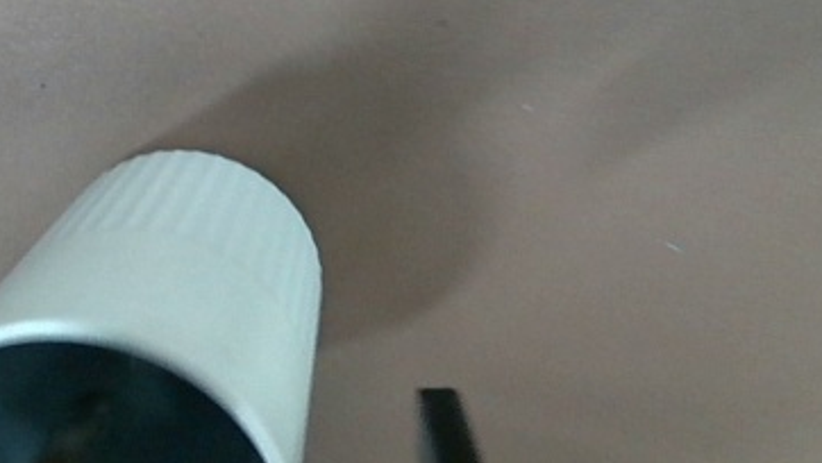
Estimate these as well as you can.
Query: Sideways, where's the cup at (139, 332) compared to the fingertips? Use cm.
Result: Left by 2.1 cm
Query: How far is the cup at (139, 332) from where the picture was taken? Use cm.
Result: 14.5 cm
